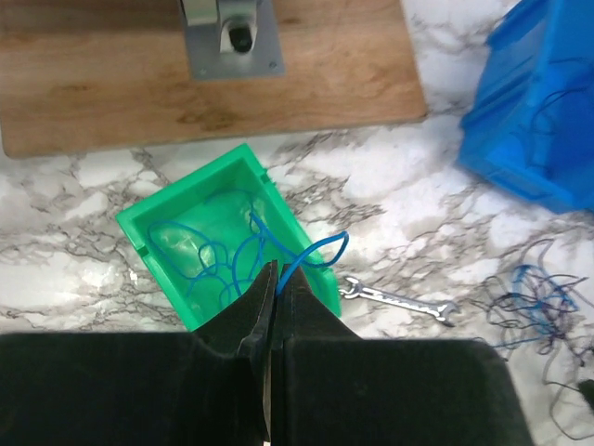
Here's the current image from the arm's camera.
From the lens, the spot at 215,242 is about 0.361 m away.
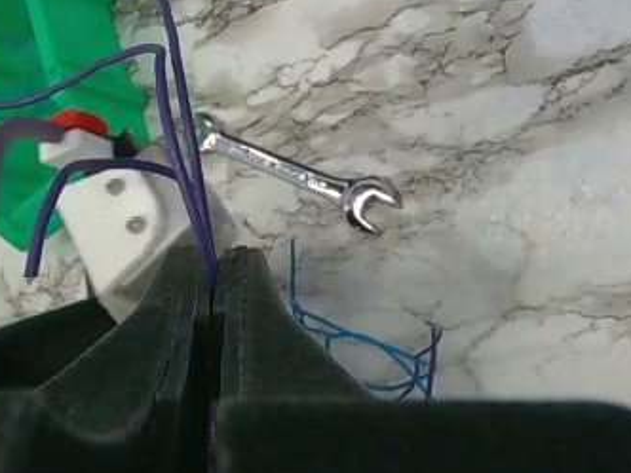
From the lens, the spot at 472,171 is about 0.365 m away.
